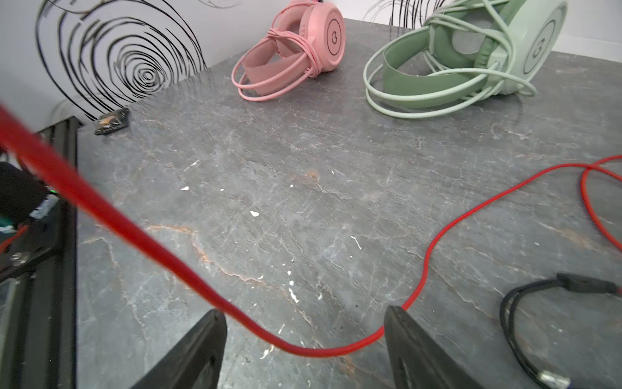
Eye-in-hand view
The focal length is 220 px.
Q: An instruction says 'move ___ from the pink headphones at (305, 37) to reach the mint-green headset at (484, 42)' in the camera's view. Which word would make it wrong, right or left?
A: left
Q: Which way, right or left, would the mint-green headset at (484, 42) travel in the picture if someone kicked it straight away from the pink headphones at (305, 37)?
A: right
